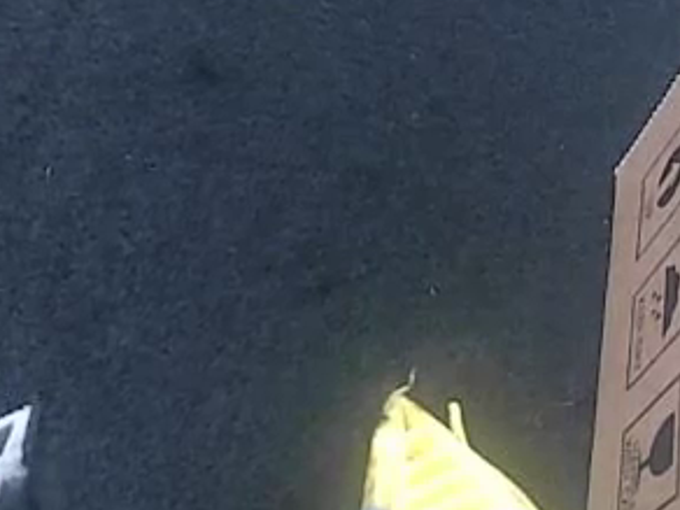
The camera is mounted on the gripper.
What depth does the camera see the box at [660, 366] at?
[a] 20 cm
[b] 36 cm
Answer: [a]
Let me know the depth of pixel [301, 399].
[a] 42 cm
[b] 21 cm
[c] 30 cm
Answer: [b]
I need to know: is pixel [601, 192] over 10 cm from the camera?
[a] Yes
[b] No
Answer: [a]
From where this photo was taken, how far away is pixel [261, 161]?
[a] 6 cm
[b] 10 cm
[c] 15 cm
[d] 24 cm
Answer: [d]
